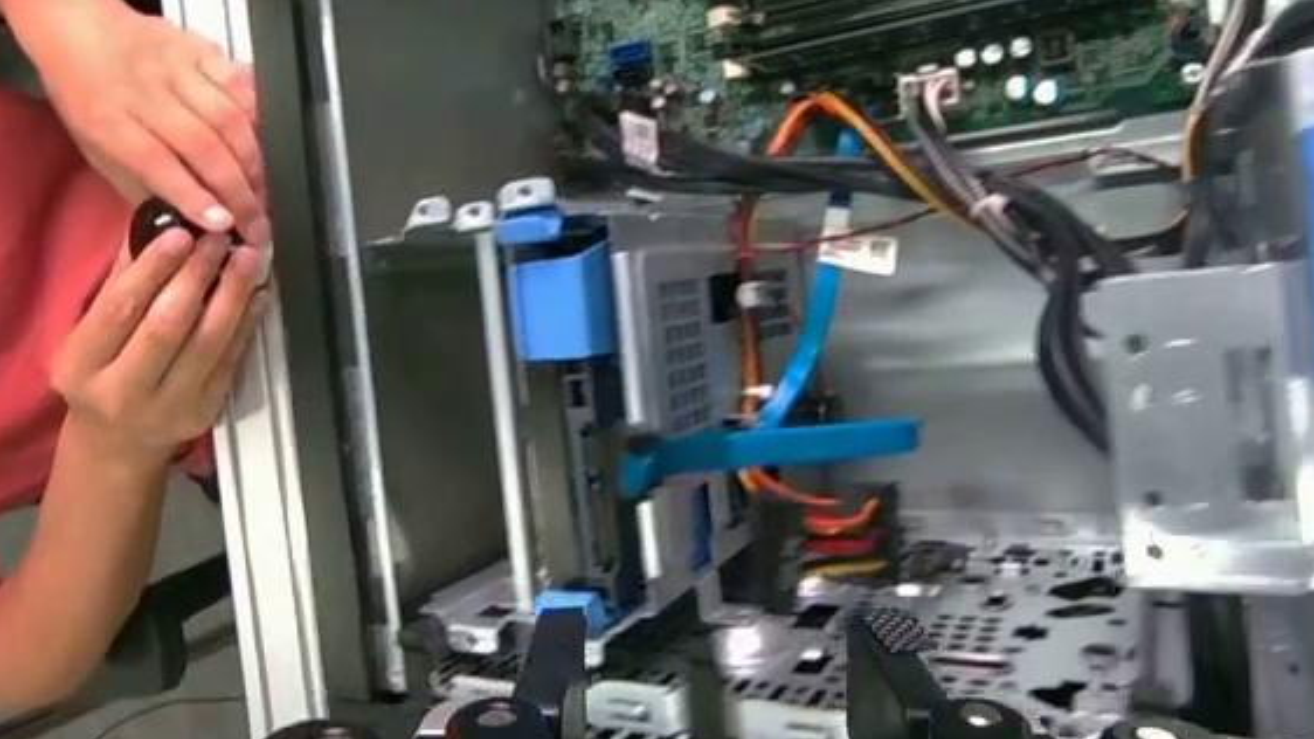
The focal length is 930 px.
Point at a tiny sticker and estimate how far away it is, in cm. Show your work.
Position in the image: (861, 253)
Endpoints: (819, 256), (896, 256)
Size in the image = 896 − 819 = 77 px
Real size ≈ 2.5 cm
Depth = focal length × real size ÷ size in the image = 930 × 2.5 ÷ 77 = 30.2 cm
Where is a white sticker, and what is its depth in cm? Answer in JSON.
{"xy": [637, 127], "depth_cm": 30.7}
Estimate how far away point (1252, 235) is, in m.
0.23
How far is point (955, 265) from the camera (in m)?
0.35
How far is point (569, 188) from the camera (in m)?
0.40
